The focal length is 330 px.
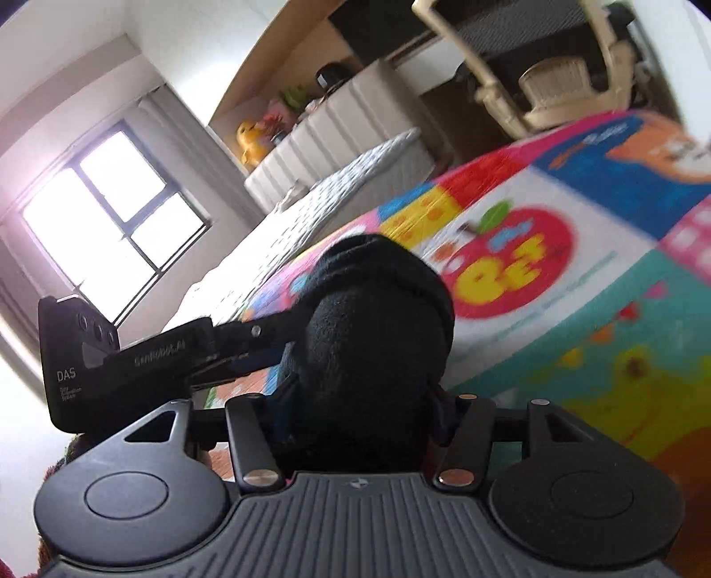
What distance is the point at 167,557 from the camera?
0.109 feet

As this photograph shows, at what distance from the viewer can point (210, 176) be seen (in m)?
2.64

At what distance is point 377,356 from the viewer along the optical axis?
121 millimetres

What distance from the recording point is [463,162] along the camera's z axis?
4.357 ft

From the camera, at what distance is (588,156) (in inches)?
9.80

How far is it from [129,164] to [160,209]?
55.3cm

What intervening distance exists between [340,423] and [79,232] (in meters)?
3.19

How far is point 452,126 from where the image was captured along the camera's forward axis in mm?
1274

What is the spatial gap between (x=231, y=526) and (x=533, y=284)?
0.751ft

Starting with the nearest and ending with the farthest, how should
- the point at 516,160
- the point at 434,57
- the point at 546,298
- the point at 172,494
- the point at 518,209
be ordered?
the point at 172,494, the point at 546,298, the point at 518,209, the point at 516,160, the point at 434,57

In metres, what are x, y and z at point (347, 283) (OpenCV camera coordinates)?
(-0.006, -0.009, 0.148)

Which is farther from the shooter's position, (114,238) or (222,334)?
(114,238)

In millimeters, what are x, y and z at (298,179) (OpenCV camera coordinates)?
(-334, -664, 1666)

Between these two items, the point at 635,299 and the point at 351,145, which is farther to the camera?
the point at 351,145

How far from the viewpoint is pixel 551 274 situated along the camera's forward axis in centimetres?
20.8

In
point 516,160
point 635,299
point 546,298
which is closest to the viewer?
point 635,299

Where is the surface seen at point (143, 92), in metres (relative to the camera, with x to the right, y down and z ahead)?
(-2.017, -1.961, 2.114)

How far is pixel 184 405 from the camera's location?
82mm

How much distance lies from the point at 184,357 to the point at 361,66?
1.98 metres

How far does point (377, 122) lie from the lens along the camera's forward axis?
1256mm

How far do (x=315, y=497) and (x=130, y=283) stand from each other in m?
3.10

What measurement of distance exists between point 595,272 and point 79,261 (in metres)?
3.23

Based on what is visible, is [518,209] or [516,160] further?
[516,160]
